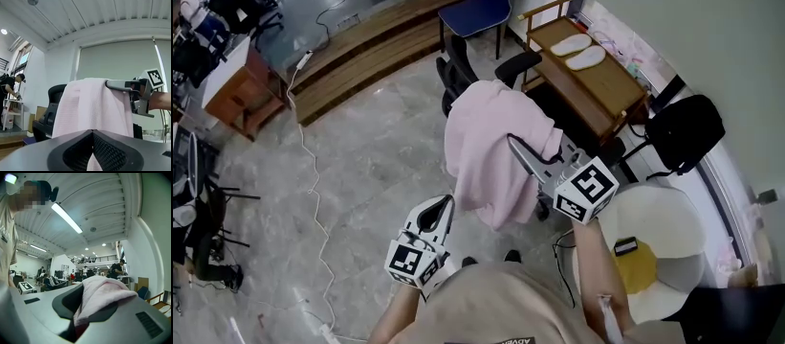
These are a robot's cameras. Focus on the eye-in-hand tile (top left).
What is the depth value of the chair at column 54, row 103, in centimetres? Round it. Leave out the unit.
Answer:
29
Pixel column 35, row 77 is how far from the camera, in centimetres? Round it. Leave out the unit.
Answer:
227
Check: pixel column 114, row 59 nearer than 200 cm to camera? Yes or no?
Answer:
Yes.
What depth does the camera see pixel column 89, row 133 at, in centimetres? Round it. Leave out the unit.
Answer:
9
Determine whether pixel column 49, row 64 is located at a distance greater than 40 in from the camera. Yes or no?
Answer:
Yes.
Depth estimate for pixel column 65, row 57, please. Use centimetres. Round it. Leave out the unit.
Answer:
189
